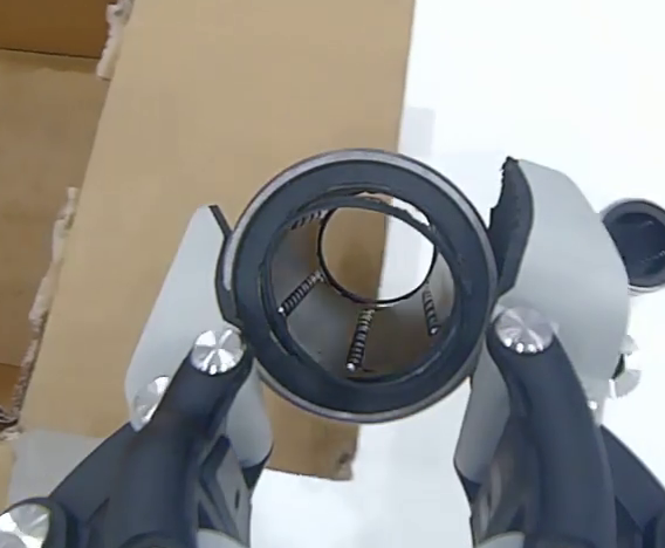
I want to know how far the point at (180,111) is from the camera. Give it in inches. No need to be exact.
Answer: 9 in
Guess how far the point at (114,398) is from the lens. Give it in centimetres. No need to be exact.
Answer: 20 cm
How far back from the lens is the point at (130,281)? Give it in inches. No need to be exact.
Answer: 8 in
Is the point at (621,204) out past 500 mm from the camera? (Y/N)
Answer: N
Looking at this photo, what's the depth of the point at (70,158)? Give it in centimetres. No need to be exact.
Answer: 39 cm
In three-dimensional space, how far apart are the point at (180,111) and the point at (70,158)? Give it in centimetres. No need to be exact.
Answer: 21 cm
